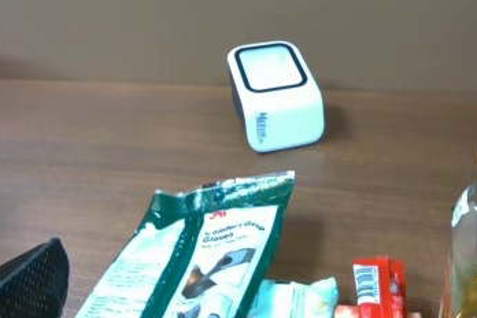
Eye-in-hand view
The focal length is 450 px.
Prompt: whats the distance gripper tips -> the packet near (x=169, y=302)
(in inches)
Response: 9.2

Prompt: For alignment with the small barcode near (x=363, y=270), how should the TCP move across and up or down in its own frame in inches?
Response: 2.1 right / 5.9 down

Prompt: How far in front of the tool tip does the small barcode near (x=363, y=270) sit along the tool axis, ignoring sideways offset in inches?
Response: 5.8

